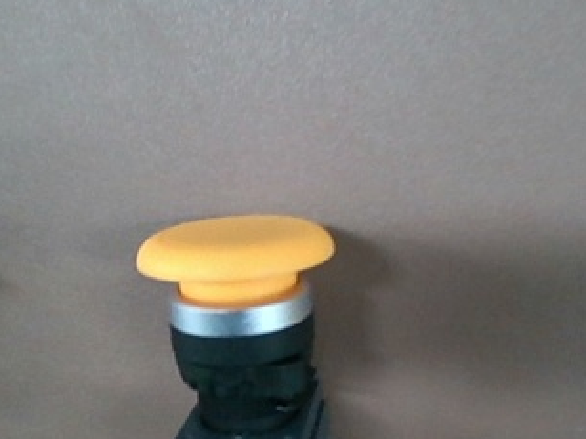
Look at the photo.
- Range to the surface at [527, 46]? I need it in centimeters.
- about 15.6 centimeters
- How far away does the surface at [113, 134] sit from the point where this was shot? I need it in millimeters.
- about 172 millimeters
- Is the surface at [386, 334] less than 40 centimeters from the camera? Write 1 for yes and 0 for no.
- 1
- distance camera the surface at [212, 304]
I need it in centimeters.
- about 14.2 centimeters
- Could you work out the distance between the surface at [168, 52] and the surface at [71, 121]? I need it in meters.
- about 0.028 meters
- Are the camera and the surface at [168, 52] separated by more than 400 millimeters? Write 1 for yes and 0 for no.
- 0
